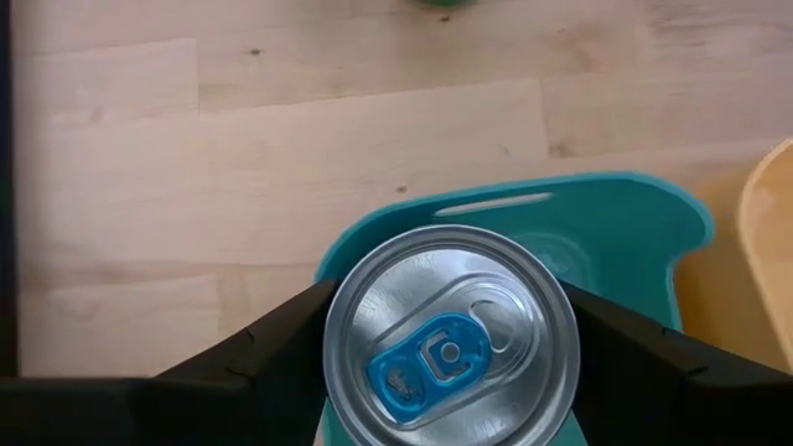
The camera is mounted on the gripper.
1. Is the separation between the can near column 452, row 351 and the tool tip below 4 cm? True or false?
true
